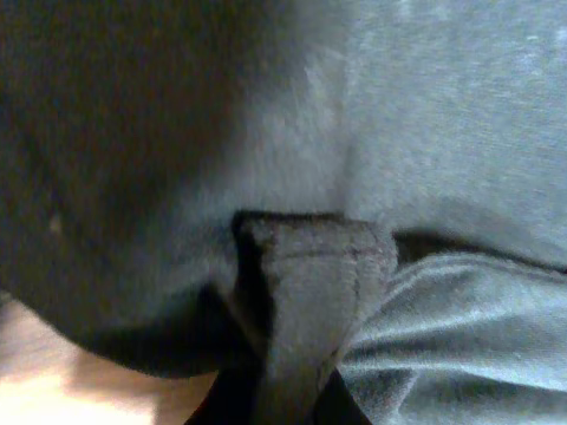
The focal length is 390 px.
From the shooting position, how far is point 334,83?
77 mm

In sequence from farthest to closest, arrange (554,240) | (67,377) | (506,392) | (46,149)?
(506,392), (554,240), (67,377), (46,149)

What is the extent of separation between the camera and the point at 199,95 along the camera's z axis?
2.79 inches

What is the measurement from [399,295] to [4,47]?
10.0 centimetres

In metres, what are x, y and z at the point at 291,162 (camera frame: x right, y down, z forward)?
(0.002, -0.010, 0.080)

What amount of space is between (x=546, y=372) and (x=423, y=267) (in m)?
0.07

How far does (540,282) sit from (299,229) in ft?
0.27

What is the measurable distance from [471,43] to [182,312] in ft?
0.28

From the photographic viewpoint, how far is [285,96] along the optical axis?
7.5 cm

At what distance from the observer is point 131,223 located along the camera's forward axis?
0.248 ft

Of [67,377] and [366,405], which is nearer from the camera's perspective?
[67,377]

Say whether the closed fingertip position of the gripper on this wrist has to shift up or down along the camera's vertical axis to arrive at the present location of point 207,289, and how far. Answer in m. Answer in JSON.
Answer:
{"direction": "up", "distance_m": 0.017}

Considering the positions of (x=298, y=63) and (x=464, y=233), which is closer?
(x=298, y=63)

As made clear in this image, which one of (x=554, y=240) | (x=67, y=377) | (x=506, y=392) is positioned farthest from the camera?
(x=506, y=392)

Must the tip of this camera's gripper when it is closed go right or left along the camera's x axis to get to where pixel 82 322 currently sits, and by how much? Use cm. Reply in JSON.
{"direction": "left", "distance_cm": 4.3}

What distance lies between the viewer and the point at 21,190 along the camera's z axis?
0.07 metres

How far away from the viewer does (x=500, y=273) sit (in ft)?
0.36

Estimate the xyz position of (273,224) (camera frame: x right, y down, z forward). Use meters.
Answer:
(-0.002, 0.003, 0.082)

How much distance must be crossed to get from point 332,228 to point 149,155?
4.1 cm

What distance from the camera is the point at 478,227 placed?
0.10 metres

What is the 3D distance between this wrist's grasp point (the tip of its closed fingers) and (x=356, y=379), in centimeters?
3.4

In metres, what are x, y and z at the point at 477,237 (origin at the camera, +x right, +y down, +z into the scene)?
(0.054, 0.007, 0.106)

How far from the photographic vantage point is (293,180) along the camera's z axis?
0.08 metres

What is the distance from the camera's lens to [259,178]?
3.13 inches

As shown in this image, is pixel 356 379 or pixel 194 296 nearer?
pixel 194 296

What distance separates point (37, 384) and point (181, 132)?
6.9cm

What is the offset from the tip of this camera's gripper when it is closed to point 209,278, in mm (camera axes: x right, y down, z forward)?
(-16, -20, -12)
